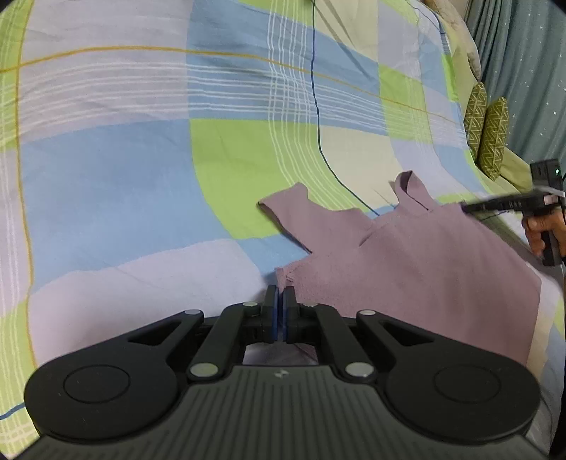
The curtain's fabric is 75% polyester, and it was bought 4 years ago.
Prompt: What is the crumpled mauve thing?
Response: It is a piece of cloth.

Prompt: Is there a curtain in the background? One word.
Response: Yes

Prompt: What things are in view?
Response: A checked bedsheet, a mauve cloth, a black gripper, green patterned cushions, a curtain, and a hand holding a black device are in view.

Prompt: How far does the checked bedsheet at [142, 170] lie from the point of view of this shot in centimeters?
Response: Approx. 20.7 centimeters.

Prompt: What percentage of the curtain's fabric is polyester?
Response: The curtain's fabric is 75% polyester.

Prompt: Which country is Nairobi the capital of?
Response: Kenya

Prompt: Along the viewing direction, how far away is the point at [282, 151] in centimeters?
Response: Approx. 29.3 centimeters.

